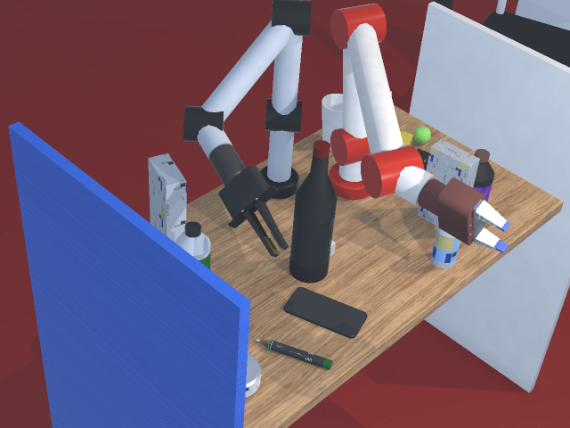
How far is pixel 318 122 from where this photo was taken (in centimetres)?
363.0

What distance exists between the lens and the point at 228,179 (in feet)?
5.70

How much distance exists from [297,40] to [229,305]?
2.211ft

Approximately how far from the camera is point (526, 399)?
2.70m

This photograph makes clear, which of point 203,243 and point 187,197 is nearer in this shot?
point 203,243

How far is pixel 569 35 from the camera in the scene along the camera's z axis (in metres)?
3.31

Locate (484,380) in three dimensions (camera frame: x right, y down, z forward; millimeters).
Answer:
(553, 462, 2743)

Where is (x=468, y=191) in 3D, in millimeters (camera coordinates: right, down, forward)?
(296, -37, 1596)

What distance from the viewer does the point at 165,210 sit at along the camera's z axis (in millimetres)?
1853

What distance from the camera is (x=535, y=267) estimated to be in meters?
2.50

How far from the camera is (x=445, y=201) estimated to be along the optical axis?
1.60m

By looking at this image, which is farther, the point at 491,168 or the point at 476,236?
the point at 491,168

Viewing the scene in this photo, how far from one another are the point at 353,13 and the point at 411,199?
0.43m

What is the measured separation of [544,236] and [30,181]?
133.0cm

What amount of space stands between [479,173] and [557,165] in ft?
1.31

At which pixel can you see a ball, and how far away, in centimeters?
[422, 135], 223.2 centimeters

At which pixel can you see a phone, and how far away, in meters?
(326, 312), 1.825 meters

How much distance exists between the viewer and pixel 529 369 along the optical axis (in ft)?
8.79
